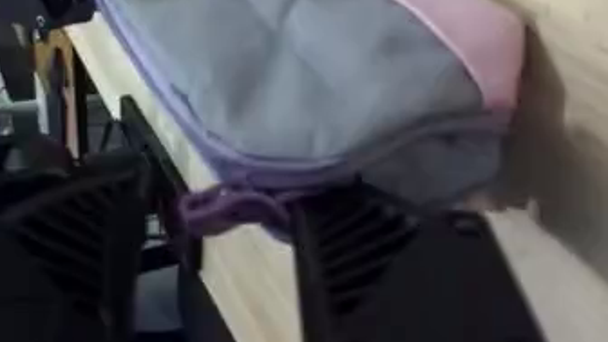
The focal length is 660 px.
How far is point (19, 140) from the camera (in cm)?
57.9
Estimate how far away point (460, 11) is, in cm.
20.8
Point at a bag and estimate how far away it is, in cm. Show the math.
Position in the image: (324, 58)
Opposite edges: (138, 68), (521, 24)
Span in the image = √((521 − 138)² + (68 − 24)²) = 386 px
Real span ≈ 12.5 cm
Distance from the camera = focal length × real span ÷ span in the image = 660 × 12.5 ÷ 386 = 21.4 cm
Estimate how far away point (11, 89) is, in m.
2.249
